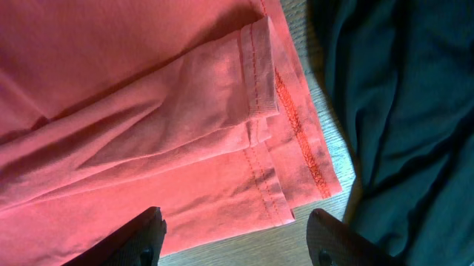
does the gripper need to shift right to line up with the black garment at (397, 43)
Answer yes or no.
yes

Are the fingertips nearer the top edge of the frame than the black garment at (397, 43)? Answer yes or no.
no

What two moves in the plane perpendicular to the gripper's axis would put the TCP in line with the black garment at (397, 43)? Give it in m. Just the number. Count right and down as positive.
(0.08, -0.06)

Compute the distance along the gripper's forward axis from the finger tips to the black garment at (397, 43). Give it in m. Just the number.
0.06

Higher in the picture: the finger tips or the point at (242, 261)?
the finger tips

